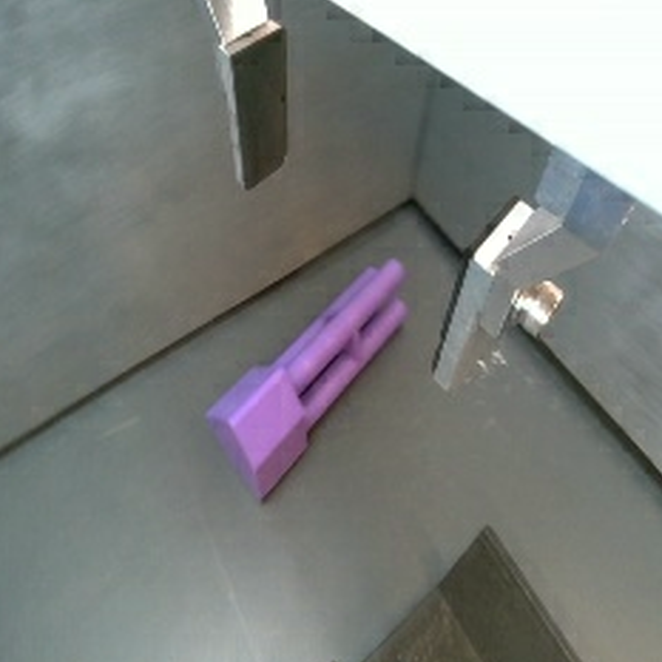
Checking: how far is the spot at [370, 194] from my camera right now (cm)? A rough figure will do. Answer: 39cm.
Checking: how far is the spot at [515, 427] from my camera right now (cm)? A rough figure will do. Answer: 30cm.
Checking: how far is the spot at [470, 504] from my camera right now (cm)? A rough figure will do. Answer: 28cm.
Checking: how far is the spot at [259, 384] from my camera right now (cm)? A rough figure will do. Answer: 26cm.
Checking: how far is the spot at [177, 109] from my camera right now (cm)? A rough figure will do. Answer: 32cm.
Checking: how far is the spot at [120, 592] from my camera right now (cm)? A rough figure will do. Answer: 25cm.
